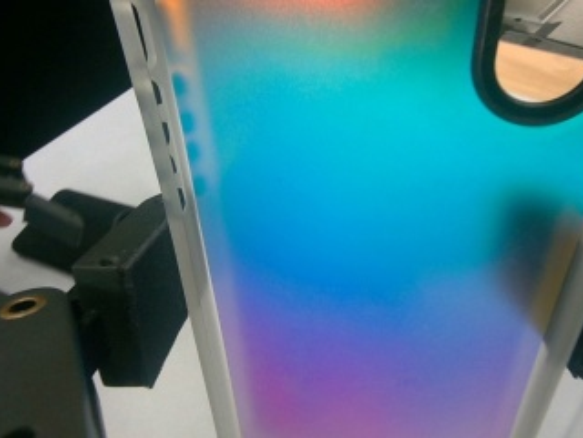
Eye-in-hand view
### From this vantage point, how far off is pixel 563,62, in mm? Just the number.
382

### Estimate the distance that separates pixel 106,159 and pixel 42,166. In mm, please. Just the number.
88

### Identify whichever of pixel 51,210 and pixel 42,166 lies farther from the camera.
pixel 42,166

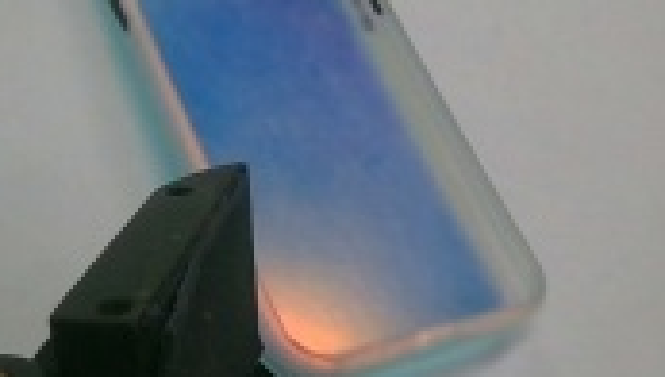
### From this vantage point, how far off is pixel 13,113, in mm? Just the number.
191

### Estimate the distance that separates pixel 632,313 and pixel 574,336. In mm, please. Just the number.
22

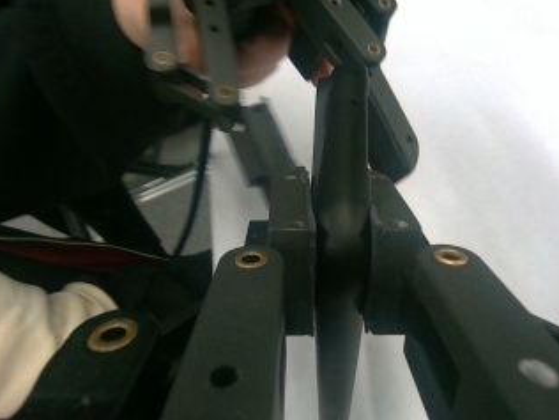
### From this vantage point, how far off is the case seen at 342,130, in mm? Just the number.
97

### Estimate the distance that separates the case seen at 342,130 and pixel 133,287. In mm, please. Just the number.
320

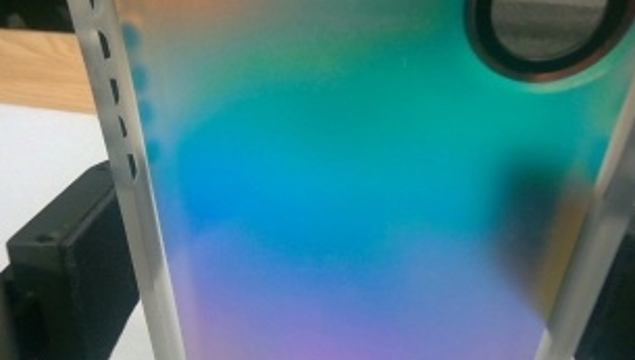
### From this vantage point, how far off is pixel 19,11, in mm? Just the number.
1363

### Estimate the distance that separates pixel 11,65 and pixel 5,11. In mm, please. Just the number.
1239

